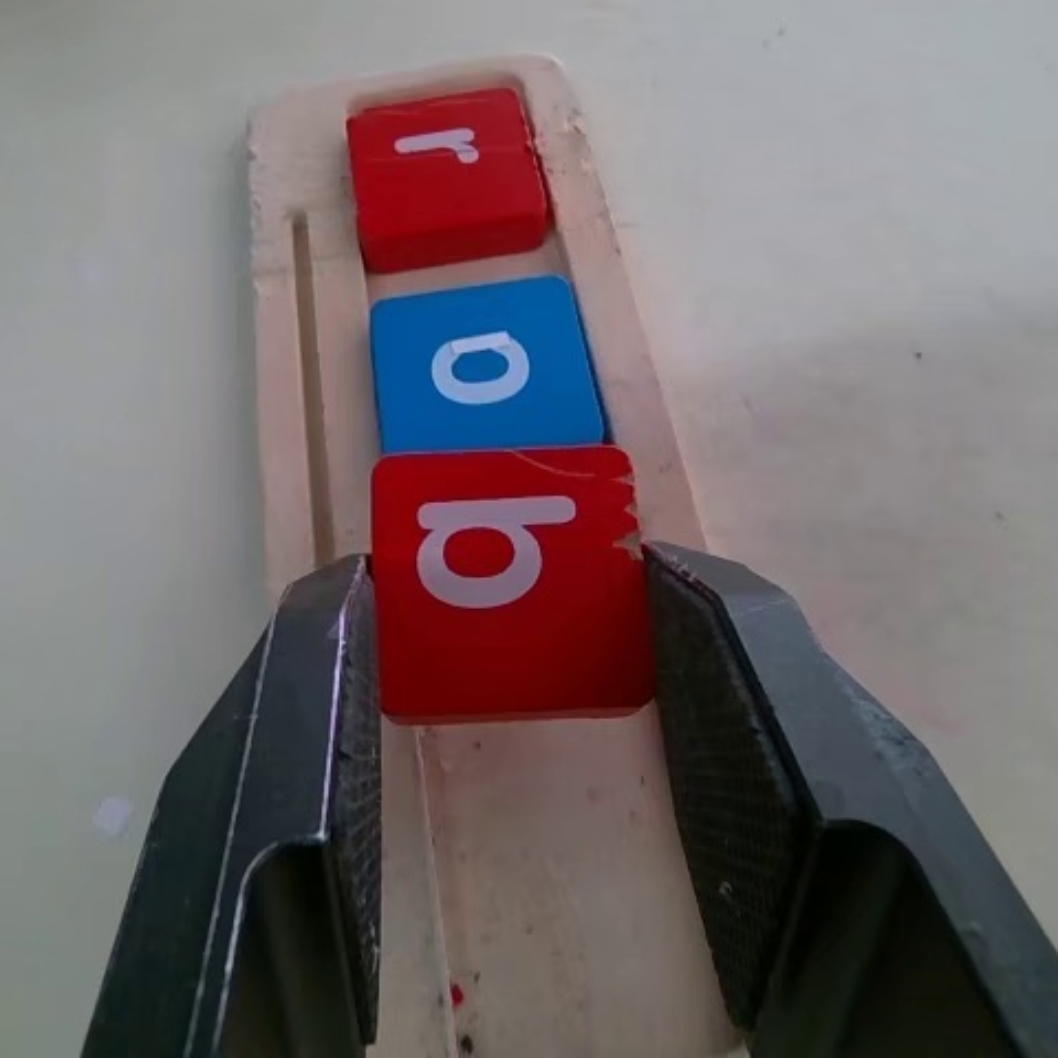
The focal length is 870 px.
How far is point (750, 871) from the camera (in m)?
0.067
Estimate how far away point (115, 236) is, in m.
0.160
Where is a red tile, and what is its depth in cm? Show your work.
Pixel: (505, 556)
Opposite edges: (378, 591), (642, 578)
Size in the image = √((642 − 378)² + (591 − 578)²) = 264 px
Actual size ≈ 2.9 cm
Distance = focal length × actual size ÷ size in the image = 870 × 2.9 ÷ 264 = 9.6 cm
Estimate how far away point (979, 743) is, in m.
0.107
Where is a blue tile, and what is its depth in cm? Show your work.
Pixel: (477, 364)
Opposite edges: (374, 383), (587, 358)
Size in the image = √((587 − 374)² + (383 − 358)²) = 214 px
Actual size ≈ 3.1 cm
Distance = focal length × actual size ÷ size in the image = 870 × 3.1 ÷ 214 = 12.6 cm
